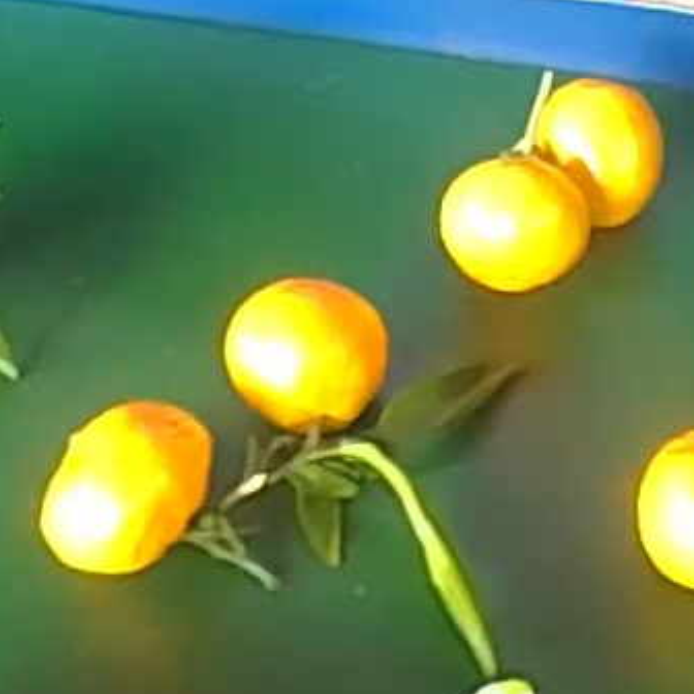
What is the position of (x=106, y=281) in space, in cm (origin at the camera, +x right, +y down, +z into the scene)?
(-10.6, -3.0, 65.4)

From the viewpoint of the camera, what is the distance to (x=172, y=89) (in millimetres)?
759

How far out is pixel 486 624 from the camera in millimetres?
510

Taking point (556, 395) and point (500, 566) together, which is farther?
point (556, 395)

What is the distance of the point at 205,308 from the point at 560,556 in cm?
19.3

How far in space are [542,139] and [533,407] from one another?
0.117m

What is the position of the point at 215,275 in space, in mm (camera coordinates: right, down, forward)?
(-57, -32, 643)

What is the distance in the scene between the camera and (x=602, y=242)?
0.638 metres

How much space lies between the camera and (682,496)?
0.489 m

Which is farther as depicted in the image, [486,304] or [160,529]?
[486,304]

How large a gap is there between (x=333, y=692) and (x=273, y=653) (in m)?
0.026

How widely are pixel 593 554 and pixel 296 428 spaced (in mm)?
124

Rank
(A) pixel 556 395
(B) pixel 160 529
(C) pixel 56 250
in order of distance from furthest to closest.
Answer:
1. (C) pixel 56 250
2. (A) pixel 556 395
3. (B) pixel 160 529

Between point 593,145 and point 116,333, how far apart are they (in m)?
0.222

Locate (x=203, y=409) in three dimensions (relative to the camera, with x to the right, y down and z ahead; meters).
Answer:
(-0.058, 0.025, 0.608)

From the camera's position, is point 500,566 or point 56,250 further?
point 56,250

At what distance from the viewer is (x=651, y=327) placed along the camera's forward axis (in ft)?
2.006

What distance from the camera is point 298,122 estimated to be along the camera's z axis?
0.714 metres

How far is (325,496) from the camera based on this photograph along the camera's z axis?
568 millimetres

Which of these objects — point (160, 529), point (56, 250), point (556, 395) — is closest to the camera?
point (160, 529)

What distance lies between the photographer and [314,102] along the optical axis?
2.385 feet

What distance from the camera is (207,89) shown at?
2.476 ft

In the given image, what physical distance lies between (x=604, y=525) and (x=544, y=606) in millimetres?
48
